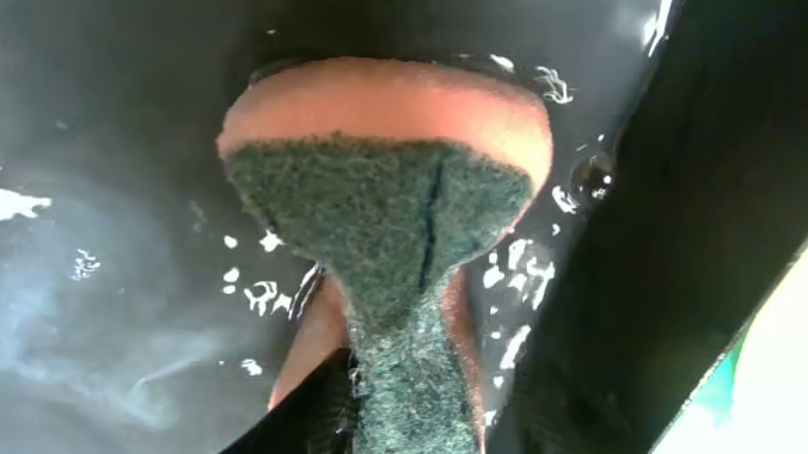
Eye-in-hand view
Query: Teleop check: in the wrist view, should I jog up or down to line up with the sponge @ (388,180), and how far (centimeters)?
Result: up: 4.8
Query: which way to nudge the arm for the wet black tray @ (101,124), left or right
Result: left
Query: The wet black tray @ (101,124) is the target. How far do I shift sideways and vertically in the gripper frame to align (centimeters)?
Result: left: 6.3, then up: 4.9
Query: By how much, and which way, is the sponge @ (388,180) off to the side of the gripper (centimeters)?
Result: left: 0.6
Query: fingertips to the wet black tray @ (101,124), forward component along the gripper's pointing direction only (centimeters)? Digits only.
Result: 1.3
